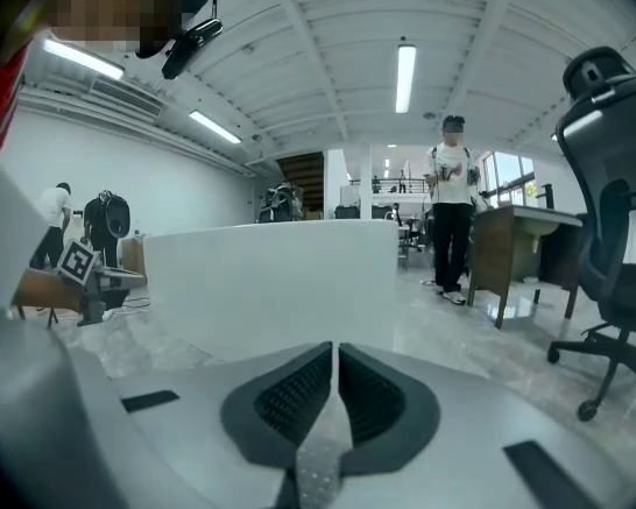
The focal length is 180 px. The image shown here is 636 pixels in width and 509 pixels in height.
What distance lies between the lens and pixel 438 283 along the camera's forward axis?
1.704 meters

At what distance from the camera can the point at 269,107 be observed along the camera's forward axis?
2623mm

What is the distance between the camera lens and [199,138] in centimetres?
320.0

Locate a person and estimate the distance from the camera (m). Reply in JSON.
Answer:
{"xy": [452, 207], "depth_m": 1.395}

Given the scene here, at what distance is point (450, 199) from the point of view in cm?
135.8

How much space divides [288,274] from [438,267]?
5.911ft

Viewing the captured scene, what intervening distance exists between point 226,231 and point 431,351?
104.8 centimetres

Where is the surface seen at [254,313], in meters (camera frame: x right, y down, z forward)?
(-0.226, 0.208, 0.592)

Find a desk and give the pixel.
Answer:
(534, 242)

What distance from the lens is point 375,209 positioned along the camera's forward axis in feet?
11.801

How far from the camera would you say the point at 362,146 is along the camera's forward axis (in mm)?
3380

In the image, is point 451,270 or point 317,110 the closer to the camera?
point 451,270

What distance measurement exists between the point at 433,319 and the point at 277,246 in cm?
115.1

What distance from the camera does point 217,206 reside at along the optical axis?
433.6cm

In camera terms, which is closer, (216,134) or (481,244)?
(481,244)

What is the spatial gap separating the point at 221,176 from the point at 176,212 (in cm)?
162.9

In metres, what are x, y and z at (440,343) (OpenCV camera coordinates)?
(0.644, 0.477, 0.742)

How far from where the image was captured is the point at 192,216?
3.721 meters

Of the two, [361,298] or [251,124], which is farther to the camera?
[251,124]
